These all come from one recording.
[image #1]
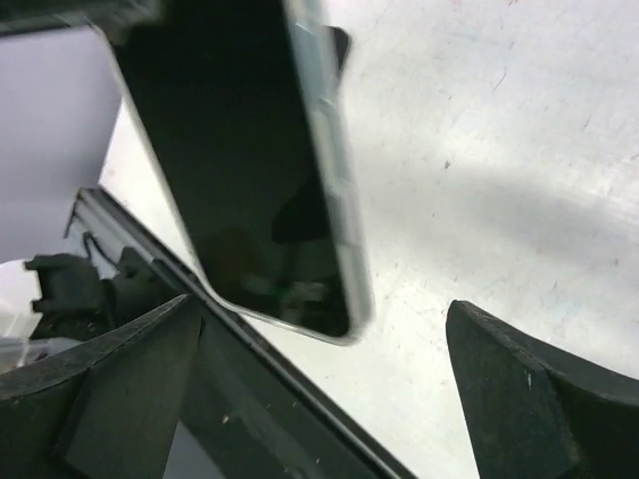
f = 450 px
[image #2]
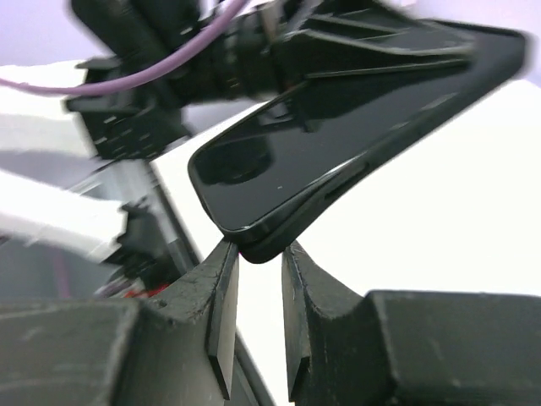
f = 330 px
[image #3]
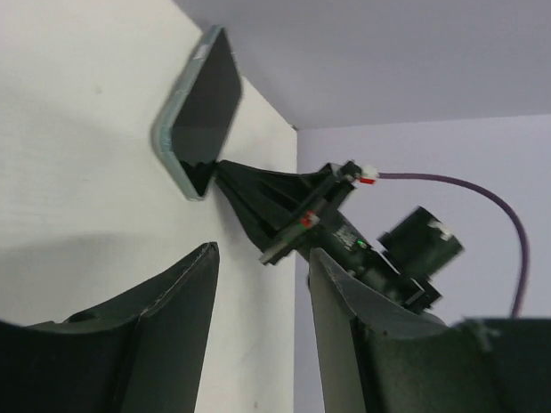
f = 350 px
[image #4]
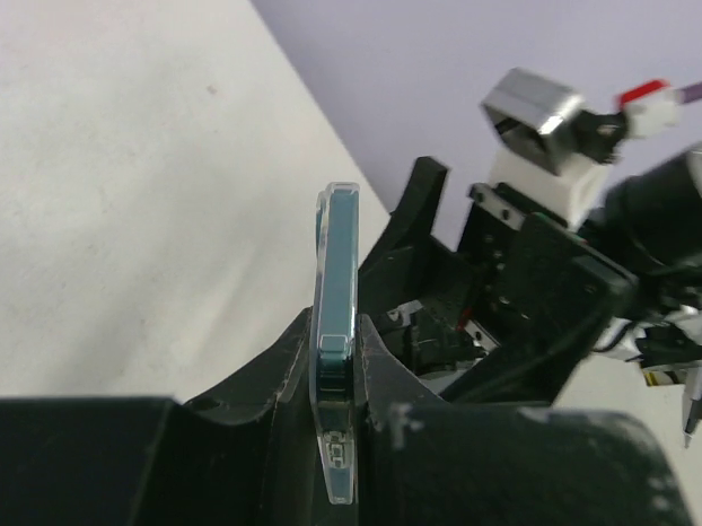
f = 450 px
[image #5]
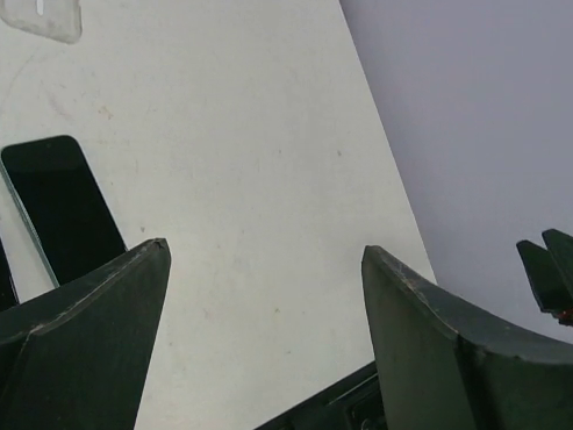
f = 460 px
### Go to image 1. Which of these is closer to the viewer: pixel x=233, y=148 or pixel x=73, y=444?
pixel x=73, y=444

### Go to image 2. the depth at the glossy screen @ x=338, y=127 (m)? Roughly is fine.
0.14 m

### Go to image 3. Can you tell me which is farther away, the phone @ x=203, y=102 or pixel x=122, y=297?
the phone @ x=203, y=102

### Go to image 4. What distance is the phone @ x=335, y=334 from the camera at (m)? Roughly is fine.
0.11 m

